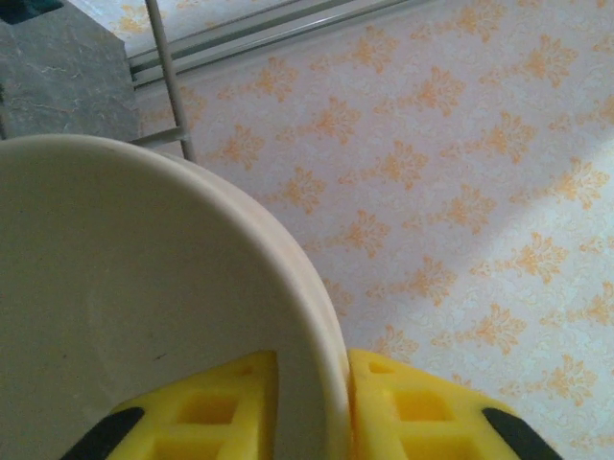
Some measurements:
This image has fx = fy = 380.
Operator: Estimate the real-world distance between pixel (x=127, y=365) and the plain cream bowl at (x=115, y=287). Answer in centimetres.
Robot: 2.7 centimetres
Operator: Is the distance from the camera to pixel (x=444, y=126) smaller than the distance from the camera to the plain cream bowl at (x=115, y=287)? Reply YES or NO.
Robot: NO
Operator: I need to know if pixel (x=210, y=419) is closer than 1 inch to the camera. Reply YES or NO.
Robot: NO
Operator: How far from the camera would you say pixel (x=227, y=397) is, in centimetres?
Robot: 7.0 centimetres
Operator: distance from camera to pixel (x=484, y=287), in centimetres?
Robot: 43.6 centimetres
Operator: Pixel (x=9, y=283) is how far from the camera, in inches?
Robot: 4.3 inches
